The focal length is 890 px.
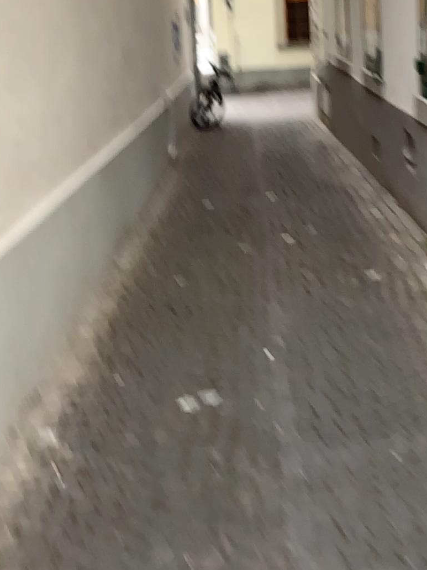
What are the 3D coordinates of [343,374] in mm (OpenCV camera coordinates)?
(570, 386, 3904)

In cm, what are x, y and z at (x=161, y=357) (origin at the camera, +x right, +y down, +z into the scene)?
(-24, 34, 423)

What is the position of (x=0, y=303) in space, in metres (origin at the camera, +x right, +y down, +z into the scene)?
(-0.78, 0.07, 3.33)

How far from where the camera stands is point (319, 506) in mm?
2865

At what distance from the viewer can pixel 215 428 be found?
3468 millimetres

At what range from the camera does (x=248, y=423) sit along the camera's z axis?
349cm

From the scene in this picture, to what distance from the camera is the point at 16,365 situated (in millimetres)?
3520

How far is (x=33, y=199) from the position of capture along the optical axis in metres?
3.91

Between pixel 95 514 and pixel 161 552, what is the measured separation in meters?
0.31

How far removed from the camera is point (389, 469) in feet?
9.99

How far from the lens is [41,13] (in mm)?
4152

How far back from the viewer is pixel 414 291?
489 cm

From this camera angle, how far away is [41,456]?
128 inches
